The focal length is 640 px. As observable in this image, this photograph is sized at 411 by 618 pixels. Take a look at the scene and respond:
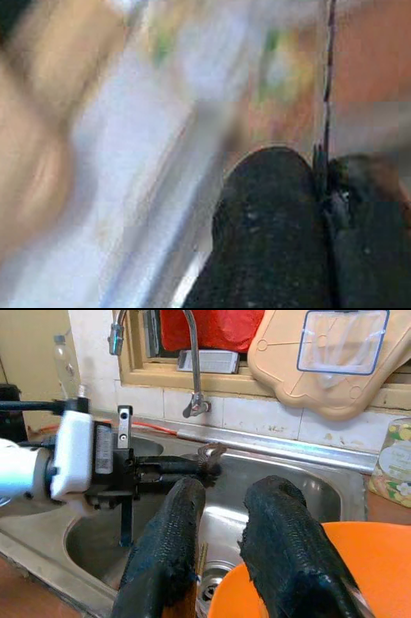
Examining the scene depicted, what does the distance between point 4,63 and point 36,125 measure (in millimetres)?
57

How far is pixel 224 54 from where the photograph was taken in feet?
1.39

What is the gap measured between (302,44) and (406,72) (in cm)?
16.8

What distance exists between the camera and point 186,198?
48.6 centimetres

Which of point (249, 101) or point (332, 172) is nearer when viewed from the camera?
point (332, 172)

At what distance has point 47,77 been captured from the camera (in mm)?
512

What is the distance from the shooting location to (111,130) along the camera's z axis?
51.8 centimetres

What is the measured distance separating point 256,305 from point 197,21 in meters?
0.37

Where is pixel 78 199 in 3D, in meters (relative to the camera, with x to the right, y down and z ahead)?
(-0.096, 0.035, 0.495)

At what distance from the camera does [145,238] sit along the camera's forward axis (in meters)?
0.49

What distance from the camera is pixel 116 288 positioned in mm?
475

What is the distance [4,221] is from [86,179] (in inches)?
2.92

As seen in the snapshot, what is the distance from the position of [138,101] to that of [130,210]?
0.09 meters

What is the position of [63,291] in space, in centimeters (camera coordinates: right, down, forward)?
(-10.4, 10.1, 47.7)

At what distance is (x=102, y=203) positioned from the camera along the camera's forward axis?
50.3cm

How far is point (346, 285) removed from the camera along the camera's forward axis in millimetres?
66

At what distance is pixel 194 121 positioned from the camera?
535mm

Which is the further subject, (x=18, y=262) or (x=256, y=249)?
(x=18, y=262)

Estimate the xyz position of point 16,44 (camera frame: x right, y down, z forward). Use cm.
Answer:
(-16.1, -9.4, 54.8)

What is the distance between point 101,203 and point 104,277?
0.06 metres
